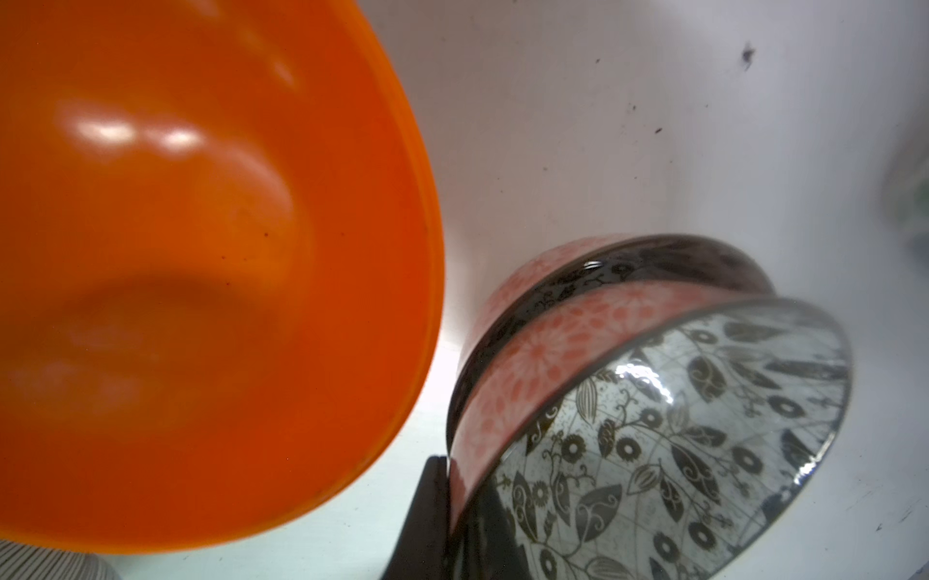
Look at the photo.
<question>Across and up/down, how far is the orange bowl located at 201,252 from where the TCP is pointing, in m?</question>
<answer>Left: 0.075 metres; up: 0.053 metres.</answer>
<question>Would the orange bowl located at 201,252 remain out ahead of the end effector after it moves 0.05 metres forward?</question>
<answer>Nope.</answer>
